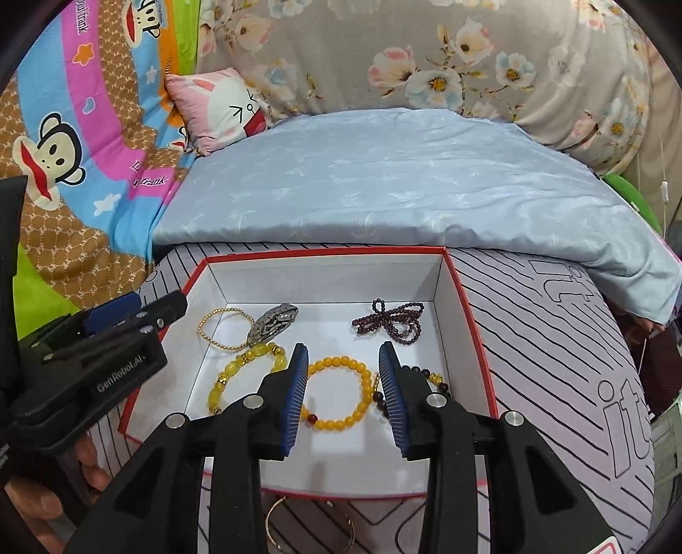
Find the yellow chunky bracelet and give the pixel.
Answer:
(245, 377)

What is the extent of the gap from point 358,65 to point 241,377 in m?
1.029

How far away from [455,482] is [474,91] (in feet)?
3.695

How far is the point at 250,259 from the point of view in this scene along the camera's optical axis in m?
0.235

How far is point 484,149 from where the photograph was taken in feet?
1.863

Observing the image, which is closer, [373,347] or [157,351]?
[157,351]

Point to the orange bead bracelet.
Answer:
(339, 394)

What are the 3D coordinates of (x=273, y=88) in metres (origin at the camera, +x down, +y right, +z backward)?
(-0.788, -0.277, -0.807)

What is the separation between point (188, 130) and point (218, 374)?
831 mm

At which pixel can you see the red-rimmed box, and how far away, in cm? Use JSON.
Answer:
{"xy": [471, 324], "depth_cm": 15.6}

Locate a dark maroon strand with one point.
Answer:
(390, 322)

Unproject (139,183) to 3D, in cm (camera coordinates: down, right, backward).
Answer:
(-23.1, -45.3, -42.5)

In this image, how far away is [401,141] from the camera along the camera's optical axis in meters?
0.592

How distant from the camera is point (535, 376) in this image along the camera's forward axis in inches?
6.97

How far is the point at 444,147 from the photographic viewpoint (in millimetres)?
558

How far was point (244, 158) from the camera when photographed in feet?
1.884

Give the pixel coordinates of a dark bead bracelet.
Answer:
(426,373)

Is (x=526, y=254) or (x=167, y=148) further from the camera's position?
(x=167, y=148)

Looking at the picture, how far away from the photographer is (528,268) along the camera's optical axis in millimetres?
274

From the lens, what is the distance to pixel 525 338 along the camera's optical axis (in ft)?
0.676

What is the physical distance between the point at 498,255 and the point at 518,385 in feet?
0.586
